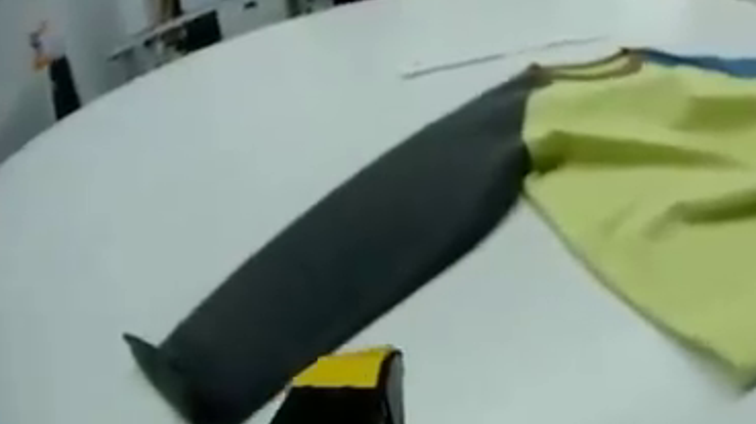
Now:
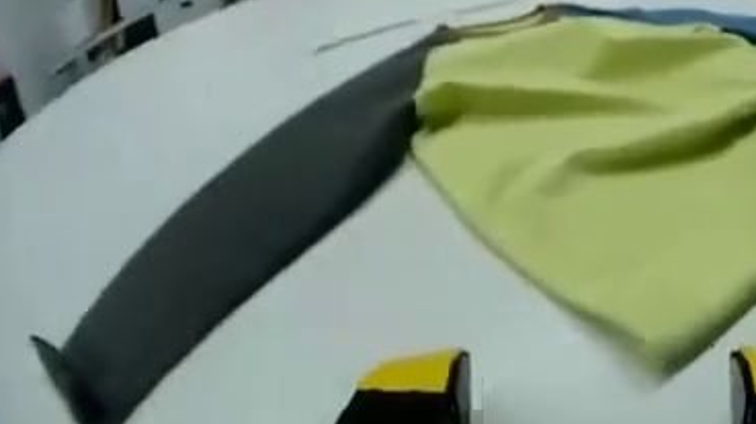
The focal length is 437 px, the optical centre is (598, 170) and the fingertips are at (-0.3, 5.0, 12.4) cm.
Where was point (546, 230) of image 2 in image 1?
[651, 269]
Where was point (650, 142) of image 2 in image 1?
[736, 197]
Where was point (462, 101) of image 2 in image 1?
[568, 147]
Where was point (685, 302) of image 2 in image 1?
out of view
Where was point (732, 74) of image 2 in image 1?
out of view
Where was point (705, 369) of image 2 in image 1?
out of view
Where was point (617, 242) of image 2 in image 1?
[710, 283]
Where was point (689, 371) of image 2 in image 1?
out of view
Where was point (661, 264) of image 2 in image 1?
[744, 303]
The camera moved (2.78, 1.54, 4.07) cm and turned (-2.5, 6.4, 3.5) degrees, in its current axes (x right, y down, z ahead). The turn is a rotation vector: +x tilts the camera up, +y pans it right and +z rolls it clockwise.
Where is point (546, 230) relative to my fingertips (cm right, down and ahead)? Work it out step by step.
In image 1: (651, 269)
Lens distortion: small
Corrected for the turn = (651, 269) rotated by (2.5, -6.4, -3.5) degrees = (607, 247)
Parallax in x = 607 - 546 = 61 px
Pixels from centre = 607 - 598 = 9 px
Depth = (focal length × move right - pixels from centre × move ahead) / parallax = (437 × 2.78 - 9 × 4.07) / 61 = (1214.86 - 36.63) / 61 = 1178.23 / 61 = 19.3 cm
Right of the camera = (x - centre x) × depth / focal length = (546 - 598) × 19.3 / 437 = -2.3 cm
Down from the camera = (y - centre y) × depth / focal length = (230 - 170) × 19.3 / 437 = 2.6 cm
Offset = (right, down, depth) - fingertips = (-2.3, 2.6, 19.3) - (-0.3, 5.0, 12.4) = (-2.0, -2.4, 6.9) cm
Between the fingers? no
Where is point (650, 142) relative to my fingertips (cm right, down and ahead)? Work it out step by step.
In image 1: (736, 197)
Lens distortion: too large to triangulate
Depth ≈ 23.1 cm
Right of the camera = (x - centre x) × depth / focal length = (650 - 598) × 23.1 / 437 = 2.7 cm
Down from the camera = (y - centre y) × depth / focal length = (142 - 170) × 23.1 / 437 = -1.5 cm
Offset = (right, down, depth) - fingertips = (2.7, -1.5, 23.1) - (-0.3, 5.0, 12.4) = (3.0, -6.5, 10.7) cm
Between the fingers? no
